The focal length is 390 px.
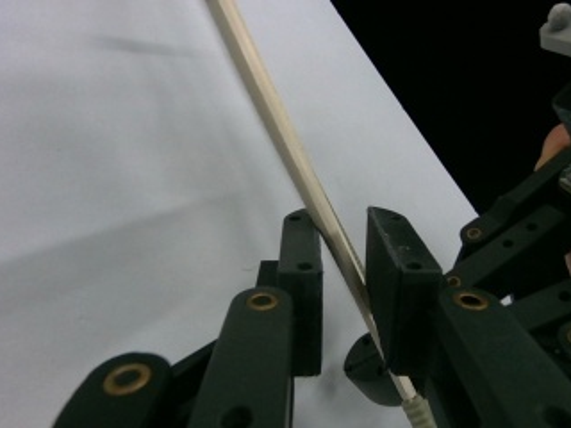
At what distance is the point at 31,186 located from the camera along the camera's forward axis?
0.373 feet

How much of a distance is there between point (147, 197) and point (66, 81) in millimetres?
49

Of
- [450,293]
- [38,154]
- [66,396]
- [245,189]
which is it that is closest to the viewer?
[450,293]

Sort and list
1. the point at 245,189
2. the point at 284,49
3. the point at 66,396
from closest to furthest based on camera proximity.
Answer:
1. the point at 66,396
2. the point at 245,189
3. the point at 284,49

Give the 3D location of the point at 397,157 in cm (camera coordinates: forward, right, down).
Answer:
(30.8, 9.1, -4.6)

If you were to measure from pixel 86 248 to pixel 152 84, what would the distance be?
8.3 cm

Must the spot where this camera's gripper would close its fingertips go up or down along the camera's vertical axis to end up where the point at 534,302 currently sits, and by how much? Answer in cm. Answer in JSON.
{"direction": "down", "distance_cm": 1.9}

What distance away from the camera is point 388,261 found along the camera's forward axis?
78 millimetres

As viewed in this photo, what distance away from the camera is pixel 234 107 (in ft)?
0.648

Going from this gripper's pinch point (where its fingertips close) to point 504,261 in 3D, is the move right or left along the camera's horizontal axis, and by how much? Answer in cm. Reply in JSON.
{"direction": "right", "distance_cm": 5.6}

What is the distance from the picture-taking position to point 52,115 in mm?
129

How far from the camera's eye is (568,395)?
0.149 feet

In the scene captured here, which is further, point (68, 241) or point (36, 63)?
point (36, 63)

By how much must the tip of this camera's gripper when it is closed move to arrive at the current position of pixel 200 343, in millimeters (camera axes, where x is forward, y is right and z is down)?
(10, -43, 33)

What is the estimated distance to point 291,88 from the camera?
248mm

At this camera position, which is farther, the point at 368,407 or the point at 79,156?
the point at 368,407

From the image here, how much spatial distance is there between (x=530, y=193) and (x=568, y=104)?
0.035m

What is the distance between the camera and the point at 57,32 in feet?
0.480

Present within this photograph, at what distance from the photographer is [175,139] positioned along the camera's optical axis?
15.9 centimetres

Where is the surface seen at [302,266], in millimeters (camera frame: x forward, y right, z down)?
(78, 4, 11)

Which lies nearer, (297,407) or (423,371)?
(423,371)

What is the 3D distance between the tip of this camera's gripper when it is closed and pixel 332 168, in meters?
0.124

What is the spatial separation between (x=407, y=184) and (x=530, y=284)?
0.565 ft

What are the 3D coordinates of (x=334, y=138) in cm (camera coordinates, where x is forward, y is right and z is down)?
(25.2, 3.3, -5.0)

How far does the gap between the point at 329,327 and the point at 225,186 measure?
74mm

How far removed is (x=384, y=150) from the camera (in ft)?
0.980

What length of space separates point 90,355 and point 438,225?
258mm
